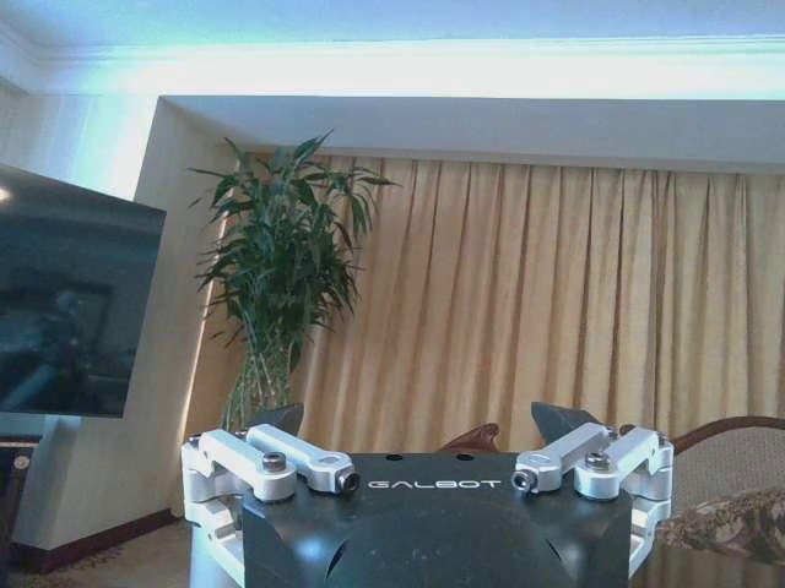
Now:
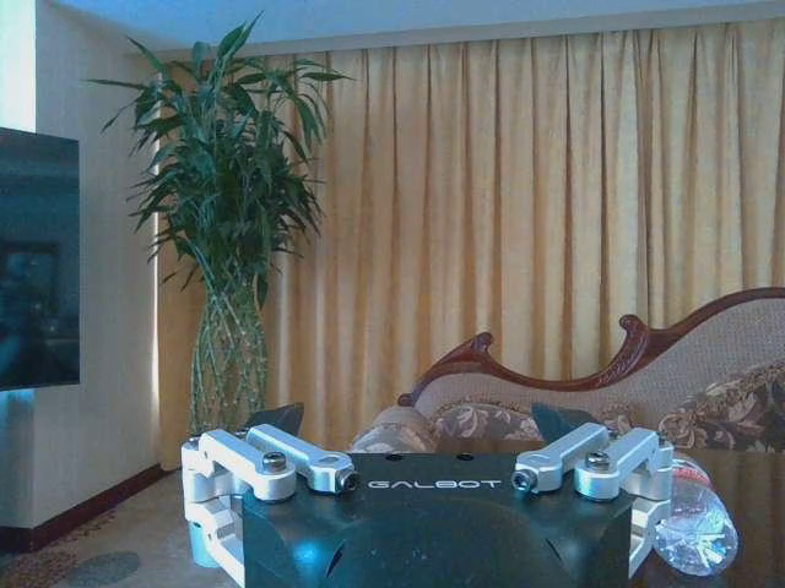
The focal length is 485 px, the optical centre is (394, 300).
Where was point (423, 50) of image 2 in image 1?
[466, 167]
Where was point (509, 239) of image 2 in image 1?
[526, 340]
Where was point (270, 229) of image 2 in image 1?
[311, 304]
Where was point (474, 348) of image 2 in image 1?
[480, 437]
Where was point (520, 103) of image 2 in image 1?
[547, 220]
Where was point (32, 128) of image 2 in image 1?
[130, 197]
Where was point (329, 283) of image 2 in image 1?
[355, 359]
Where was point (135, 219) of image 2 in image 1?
[199, 281]
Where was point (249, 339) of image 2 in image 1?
[277, 400]
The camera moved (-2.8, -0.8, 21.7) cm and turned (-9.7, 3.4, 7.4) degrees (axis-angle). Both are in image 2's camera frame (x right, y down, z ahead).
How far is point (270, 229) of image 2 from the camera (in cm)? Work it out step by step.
Same point in image 1: (311, 304)
Lens distortion: small
Corrected for the turn = (311, 304) rotated by (9.7, -3.4, -7.4) degrees = (276, 234)
Disparity in x = 276 - 270 = 6 px, too small to triangulate
Depth by eye ~ 187.6 cm
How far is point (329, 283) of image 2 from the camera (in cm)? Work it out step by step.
Same point in image 1: (355, 359)
Lens distortion: small
Corrected for the turn = (355, 359) rotated by (9.7, -3.4, -7.4) degrees = (329, 283)
Disparity in x = 329 - 329 = 0 px, too small to triangulate
Depth by eye ~ 256.5 cm
